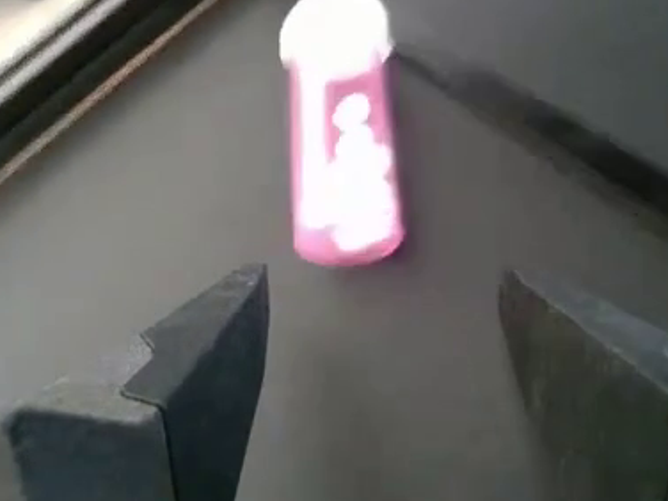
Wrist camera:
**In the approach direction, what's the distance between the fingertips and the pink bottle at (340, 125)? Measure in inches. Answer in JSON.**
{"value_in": 1.2}

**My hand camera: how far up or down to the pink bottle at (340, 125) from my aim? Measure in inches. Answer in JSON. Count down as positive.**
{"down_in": -1.0}

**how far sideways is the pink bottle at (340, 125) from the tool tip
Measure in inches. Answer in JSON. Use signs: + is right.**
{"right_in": -0.3}

